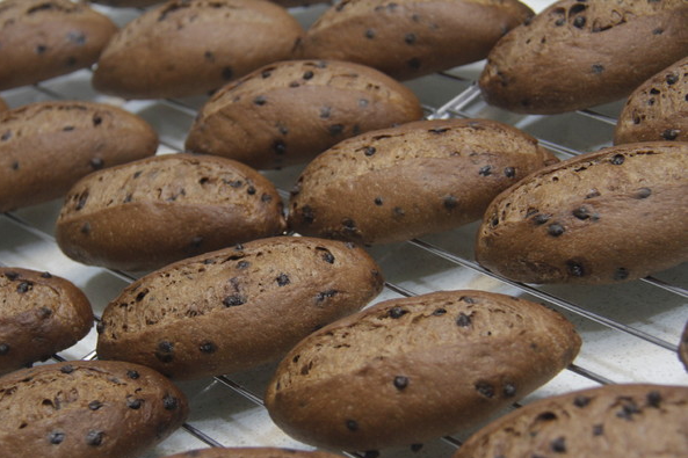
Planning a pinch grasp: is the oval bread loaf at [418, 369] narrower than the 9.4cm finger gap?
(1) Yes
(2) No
(1) Yes

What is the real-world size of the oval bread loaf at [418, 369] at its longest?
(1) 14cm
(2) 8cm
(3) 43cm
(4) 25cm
(1) 14cm

